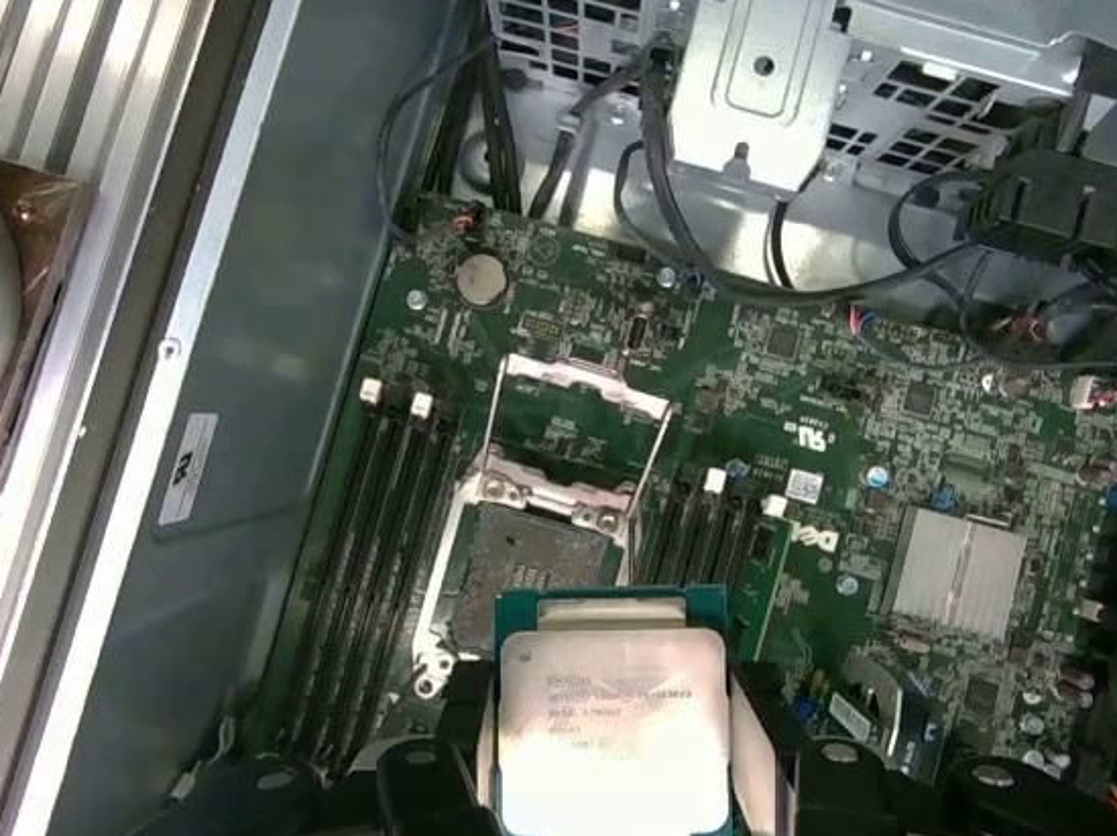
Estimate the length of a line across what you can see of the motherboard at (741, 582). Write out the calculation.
True size ≈ 30.6 cm
Opposite edges: (327, 465), (1089, 681)
Apparent size = sqrt((1089 - 327)^2 + (681 - 465)^2) = 792 px
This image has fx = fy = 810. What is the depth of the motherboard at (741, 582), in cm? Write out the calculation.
Distance = focal length * true size / apparent size = 810 * 30.6 / 792 = 31.3 cm
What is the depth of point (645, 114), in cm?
25.9
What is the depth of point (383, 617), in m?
0.316
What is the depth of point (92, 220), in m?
0.354
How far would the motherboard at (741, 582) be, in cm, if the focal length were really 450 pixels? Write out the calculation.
Distance = focal length * true size / apparent size = 450 * 30.6 / 792 = 17.4 cm
